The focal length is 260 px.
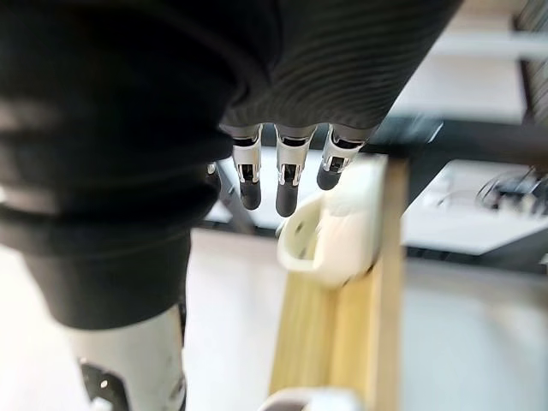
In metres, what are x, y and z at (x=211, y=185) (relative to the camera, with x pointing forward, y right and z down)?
(0.063, -0.014, -0.007)

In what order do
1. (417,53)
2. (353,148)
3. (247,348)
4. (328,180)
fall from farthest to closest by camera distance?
(247,348), (328,180), (353,148), (417,53)

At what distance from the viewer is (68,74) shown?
1.40 inches

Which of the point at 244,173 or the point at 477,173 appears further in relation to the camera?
the point at 477,173

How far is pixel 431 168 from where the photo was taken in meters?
0.206

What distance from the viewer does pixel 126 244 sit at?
49 mm

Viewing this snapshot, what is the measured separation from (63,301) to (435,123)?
221 millimetres

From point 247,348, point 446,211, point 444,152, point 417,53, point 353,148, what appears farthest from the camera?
point 247,348

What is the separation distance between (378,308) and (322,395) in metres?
0.072

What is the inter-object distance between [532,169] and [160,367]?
22.8cm

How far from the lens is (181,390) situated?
7.4 cm

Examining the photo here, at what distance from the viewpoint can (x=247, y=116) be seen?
0.258 ft

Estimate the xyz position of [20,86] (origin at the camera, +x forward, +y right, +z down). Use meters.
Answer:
(0.034, -0.034, -0.018)

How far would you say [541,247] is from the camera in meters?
0.257

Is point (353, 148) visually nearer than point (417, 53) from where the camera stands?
No

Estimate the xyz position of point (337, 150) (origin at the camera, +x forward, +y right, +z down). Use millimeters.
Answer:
(129, 35, -32)

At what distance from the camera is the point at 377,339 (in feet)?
0.564

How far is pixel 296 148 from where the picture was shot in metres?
0.129

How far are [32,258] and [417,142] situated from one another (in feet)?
0.725

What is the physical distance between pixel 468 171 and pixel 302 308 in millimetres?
276

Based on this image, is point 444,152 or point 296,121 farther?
point 444,152

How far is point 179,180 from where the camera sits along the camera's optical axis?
0.177 feet

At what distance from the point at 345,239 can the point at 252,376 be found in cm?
34.4
